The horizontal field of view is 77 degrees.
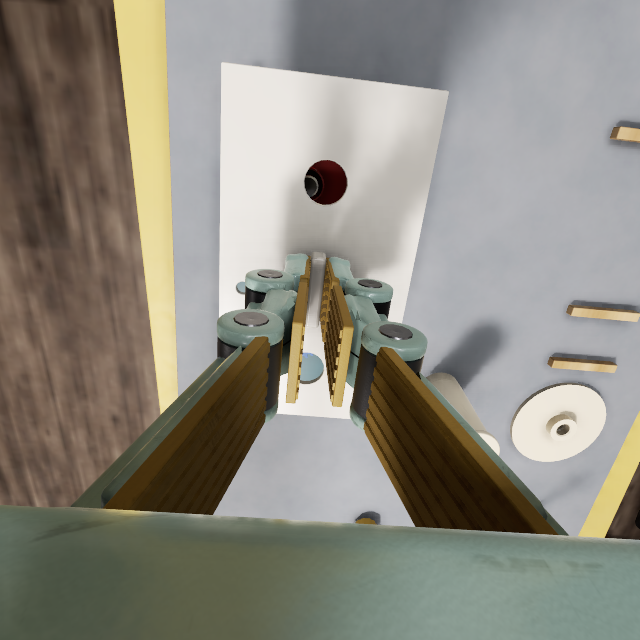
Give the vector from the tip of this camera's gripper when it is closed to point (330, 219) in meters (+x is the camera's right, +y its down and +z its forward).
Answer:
(0.008, -0.042, 0.009)

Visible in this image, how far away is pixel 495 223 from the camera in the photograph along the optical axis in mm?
310

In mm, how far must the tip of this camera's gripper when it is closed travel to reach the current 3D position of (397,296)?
53

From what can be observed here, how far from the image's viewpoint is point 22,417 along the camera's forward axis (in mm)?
1311

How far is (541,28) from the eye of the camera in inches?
10.30

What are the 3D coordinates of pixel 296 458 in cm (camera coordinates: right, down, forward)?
(-2.3, 13.6, 39.2)

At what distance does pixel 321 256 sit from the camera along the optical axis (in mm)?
205

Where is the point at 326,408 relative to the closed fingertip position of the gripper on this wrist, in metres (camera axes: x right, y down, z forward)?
(0.006, 0.068, 0.055)

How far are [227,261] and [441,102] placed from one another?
132mm

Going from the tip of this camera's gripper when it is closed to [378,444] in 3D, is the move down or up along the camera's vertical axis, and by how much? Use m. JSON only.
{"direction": "down", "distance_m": 0.048}

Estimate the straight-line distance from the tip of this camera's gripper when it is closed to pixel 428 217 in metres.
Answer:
0.153

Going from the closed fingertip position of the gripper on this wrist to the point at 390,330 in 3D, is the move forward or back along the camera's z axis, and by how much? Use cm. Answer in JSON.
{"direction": "back", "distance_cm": 7.3}

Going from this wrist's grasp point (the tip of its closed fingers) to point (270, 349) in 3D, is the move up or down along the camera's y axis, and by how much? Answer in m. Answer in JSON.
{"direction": "down", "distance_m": 0.020}

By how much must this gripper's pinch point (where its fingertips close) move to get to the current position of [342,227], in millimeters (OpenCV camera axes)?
(14, -38, 10)

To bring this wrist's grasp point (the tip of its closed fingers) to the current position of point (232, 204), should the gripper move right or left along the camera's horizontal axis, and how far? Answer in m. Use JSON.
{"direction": "left", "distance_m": 0.043}

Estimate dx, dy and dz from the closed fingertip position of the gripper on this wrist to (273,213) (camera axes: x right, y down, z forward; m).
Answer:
(-0.022, -0.044, 0.007)

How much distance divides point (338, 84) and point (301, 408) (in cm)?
18.1

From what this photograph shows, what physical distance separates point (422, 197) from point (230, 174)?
98 millimetres

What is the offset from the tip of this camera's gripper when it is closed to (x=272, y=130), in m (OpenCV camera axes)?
(-0.021, -0.080, -0.008)

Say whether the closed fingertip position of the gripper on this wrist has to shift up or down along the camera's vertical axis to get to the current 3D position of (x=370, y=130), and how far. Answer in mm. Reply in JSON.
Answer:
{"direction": "up", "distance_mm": 81}
